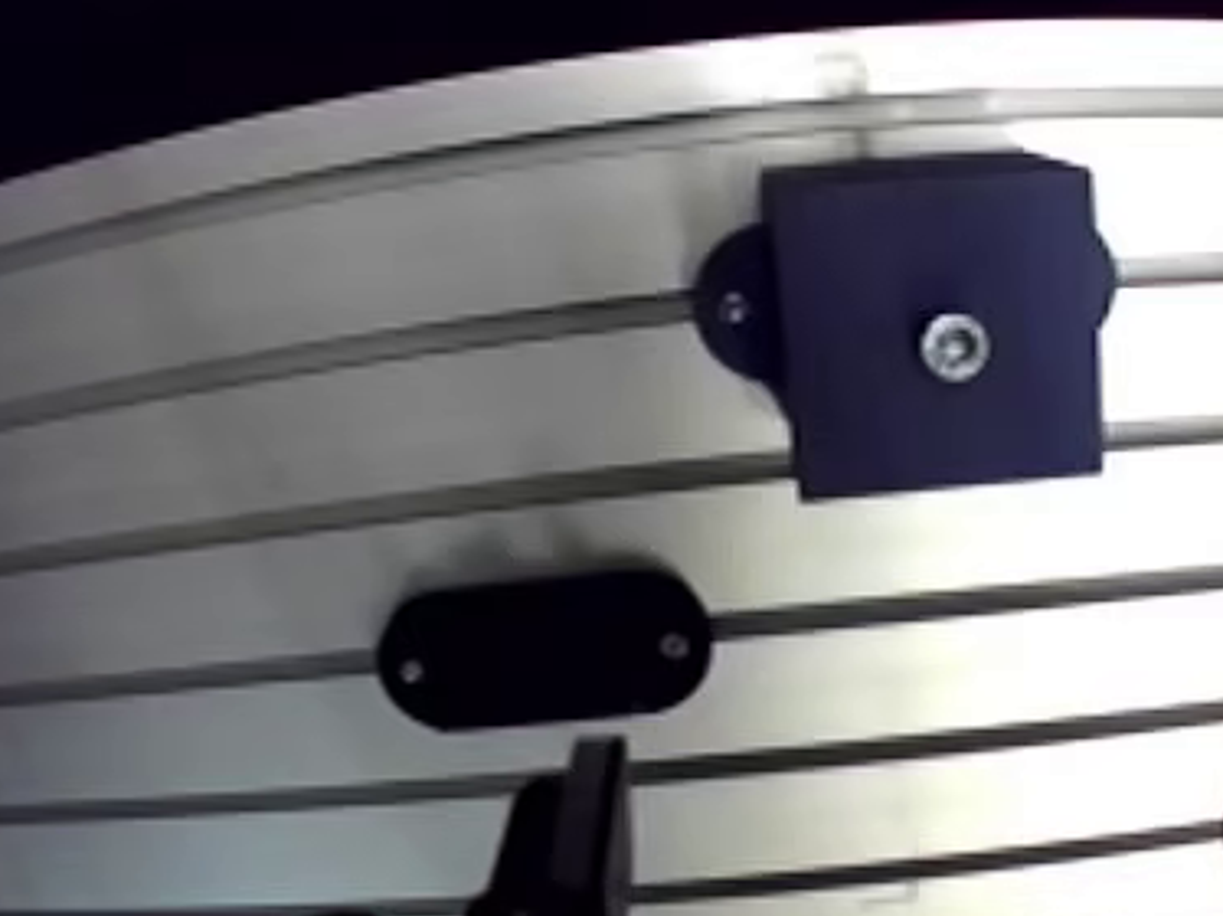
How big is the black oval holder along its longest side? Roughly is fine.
11 cm
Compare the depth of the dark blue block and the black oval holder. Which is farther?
The black oval holder
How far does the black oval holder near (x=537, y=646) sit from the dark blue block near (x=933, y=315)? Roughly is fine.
16 cm
